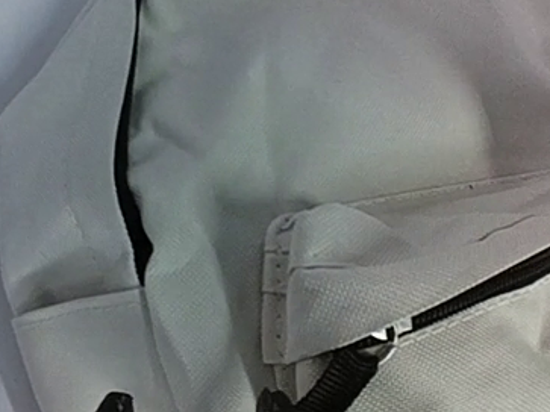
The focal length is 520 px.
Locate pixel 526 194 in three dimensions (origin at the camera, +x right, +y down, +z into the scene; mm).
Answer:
(88, -2, 166)

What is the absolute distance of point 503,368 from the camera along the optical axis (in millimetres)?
117

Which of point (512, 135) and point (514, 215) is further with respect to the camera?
point (512, 135)

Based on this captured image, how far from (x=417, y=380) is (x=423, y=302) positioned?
18 millimetres

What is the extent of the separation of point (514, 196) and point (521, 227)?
0.128 ft

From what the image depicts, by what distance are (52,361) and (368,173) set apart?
4.72 inches

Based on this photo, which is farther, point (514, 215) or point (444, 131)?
point (444, 131)

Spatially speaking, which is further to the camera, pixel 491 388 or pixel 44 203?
pixel 44 203

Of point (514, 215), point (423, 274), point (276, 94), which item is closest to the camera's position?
point (423, 274)

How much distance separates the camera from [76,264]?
152 millimetres

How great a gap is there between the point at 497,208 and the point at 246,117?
0.09 metres

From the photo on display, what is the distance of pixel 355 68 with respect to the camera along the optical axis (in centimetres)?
17.6

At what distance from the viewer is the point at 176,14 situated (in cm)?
18.7

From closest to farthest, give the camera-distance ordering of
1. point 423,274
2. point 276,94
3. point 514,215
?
point 423,274, point 514,215, point 276,94

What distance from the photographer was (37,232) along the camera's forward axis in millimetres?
157

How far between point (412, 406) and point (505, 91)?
14.0 cm

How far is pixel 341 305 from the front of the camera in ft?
0.35

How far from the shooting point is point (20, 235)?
0.16 meters

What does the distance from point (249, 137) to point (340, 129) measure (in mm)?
30

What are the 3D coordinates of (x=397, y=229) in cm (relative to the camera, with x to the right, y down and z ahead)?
(3.4, 0.7, 13.9)

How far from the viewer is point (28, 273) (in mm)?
156

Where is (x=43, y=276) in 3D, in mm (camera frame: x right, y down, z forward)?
(-74, 24, 155)

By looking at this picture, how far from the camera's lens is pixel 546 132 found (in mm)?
194
